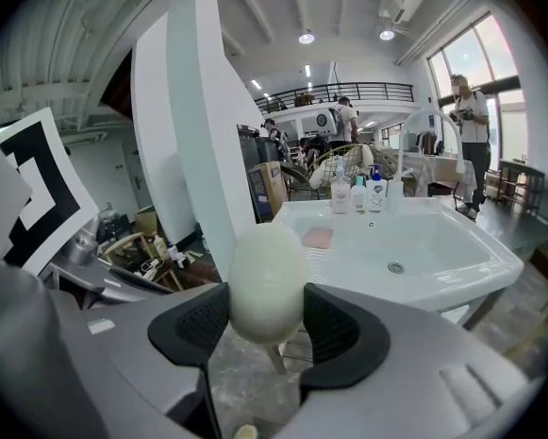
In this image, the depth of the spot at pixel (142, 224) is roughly 127.2 cm.
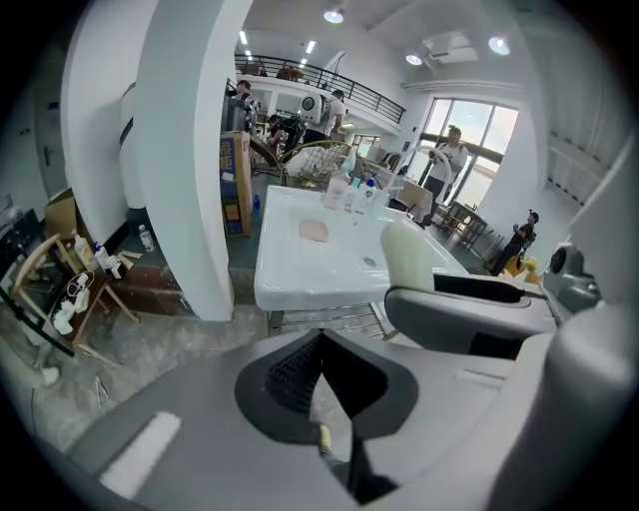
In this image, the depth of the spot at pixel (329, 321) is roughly 107.5 cm.
